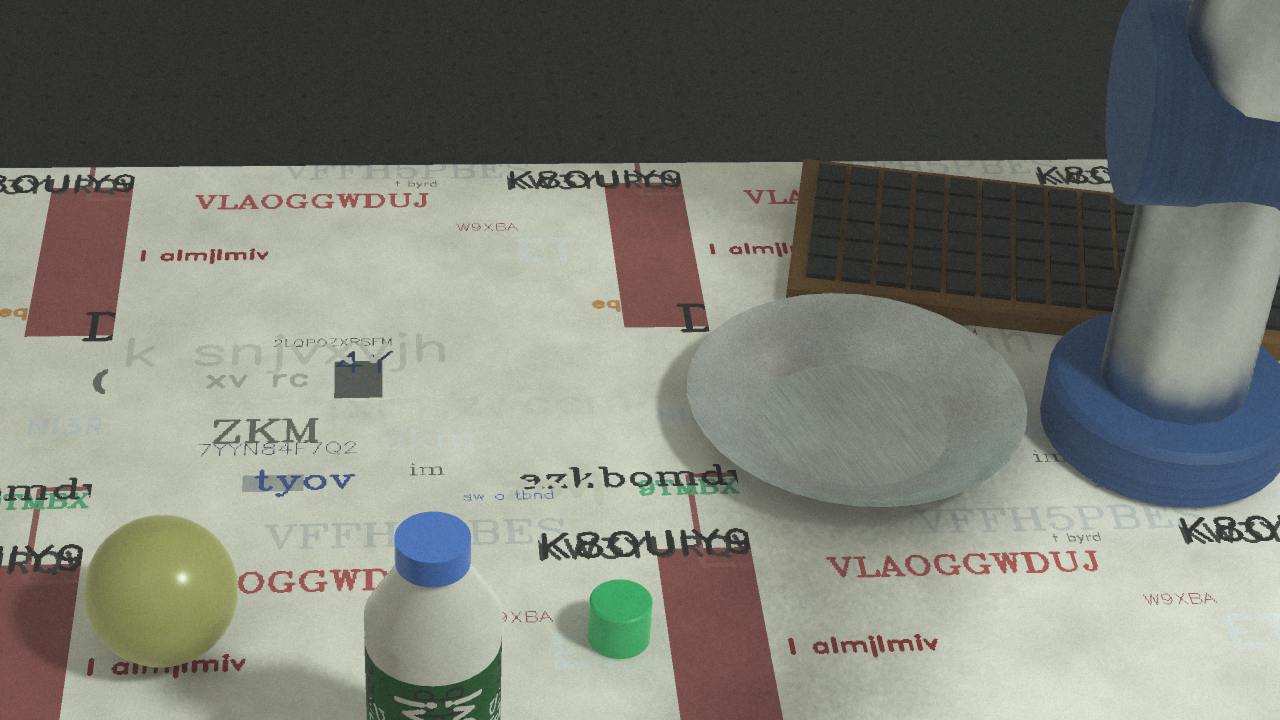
Going by depth from the camera, is the plate at pixel x=856, y=400 the nearer one relative to the bottle at pixel x=433, y=629? Write 1 for yes and 0 for no.
0

what is distance of the spot at x=76, y=615 to the camera
(Unit: cm) Digits only.
106.6

Give the depth of the cylinder at pixel x=620, y=619 relative to the camera. (Unit: cm) Digits only.
104.7

I need to know which is nearer the camera, the ball at pixel x=160, y=591 or the spot at x=460, y=423.
ball at pixel x=160, y=591

The spot at x=1167, y=186 — depth in cm? Digits only.
106.5

Give the depth of the spot at x=953, y=488 relative to the camera. (Unit: cm) Digits only.
113.4

Could you check which is nearer to the camera, the spot at x=1198, y=201 or the spot at x=45, y=146?
spot at x=1198, y=201

camera to the spot at x=1226, y=247 distance pls
(Unit: cm) Digits only.
109.5

